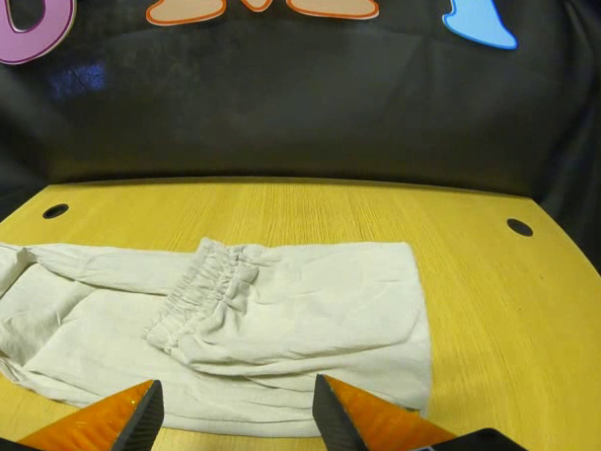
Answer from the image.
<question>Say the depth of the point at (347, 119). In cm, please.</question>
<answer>Somewhere near 51.4 centimetres.</answer>
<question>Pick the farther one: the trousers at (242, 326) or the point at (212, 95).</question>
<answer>It would be the point at (212, 95).</answer>
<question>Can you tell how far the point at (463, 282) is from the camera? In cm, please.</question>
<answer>Close to 35.7 centimetres.</answer>
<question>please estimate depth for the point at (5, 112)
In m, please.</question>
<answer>It's 0.383 metres away.</answer>
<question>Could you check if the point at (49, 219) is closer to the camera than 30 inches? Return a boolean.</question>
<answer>True</answer>
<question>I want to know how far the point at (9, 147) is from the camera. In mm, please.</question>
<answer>Roughly 438 millimetres.</answer>
